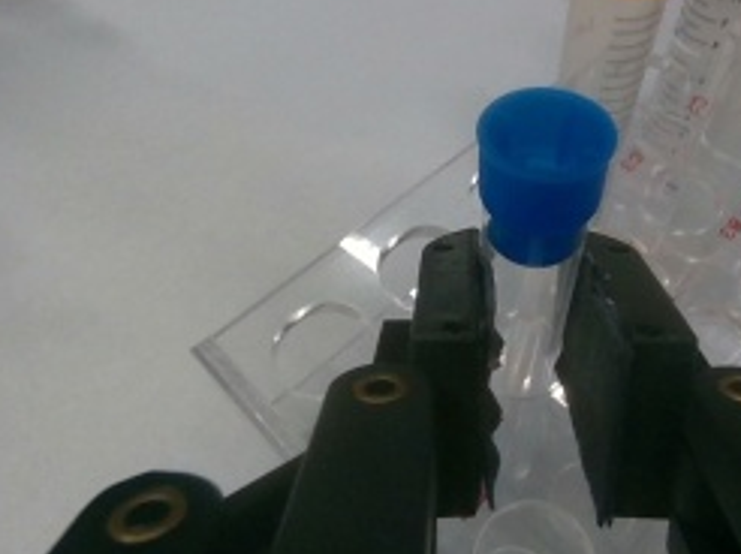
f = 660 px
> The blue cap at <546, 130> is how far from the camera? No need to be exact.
The blue cap at <546, 130> sits about 6 cm away.
